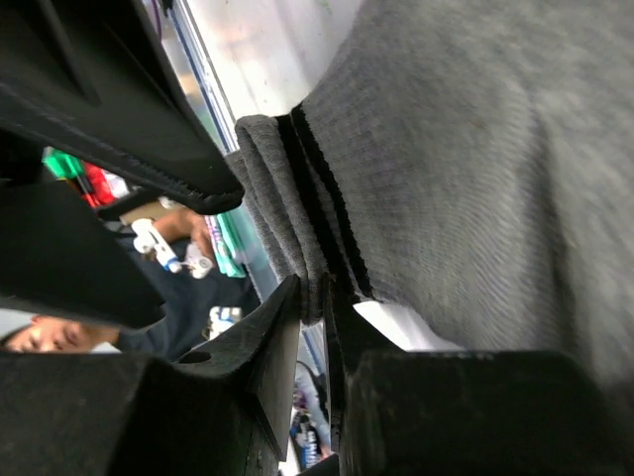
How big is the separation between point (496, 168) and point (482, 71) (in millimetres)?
18

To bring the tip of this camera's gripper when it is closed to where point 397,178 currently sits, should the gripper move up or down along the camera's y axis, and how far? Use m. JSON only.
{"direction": "up", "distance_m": 0.034}

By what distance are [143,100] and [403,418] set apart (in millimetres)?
92

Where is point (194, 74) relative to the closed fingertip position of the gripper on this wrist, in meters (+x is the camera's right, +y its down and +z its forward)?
(-0.133, -0.190, 0.262)

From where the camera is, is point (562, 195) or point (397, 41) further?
point (397, 41)

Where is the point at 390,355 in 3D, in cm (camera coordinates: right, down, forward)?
(0.6, 1.2, 3.8)

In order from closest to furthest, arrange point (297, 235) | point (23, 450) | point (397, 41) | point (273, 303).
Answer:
1. point (23, 450)
2. point (397, 41)
3. point (273, 303)
4. point (297, 235)

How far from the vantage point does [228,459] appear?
6.6 centimetres

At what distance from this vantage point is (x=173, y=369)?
0.133 feet

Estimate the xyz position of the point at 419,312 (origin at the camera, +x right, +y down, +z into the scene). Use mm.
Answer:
(29, 23, 118)

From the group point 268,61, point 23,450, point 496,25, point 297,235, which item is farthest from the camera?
point 268,61

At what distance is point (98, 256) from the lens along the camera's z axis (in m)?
0.13

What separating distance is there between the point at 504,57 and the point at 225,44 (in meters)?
0.23

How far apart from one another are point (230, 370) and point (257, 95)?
199 millimetres

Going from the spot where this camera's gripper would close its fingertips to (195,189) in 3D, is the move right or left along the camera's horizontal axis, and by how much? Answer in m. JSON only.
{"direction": "left", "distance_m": 0.026}

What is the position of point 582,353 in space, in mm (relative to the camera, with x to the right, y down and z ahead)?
(48, 22, 72)

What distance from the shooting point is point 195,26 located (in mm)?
333

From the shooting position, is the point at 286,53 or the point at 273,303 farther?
the point at 286,53

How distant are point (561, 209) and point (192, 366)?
0.224ft

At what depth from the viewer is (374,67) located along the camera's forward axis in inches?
3.92

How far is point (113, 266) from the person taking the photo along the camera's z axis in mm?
135

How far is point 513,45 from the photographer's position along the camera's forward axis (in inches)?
2.45

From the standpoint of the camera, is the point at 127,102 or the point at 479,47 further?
the point at 127,102

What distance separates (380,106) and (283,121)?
0.162 ft

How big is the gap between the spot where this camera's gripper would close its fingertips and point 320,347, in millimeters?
217

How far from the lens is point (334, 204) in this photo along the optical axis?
0.14 meters

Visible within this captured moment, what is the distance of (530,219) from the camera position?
7.0 cm
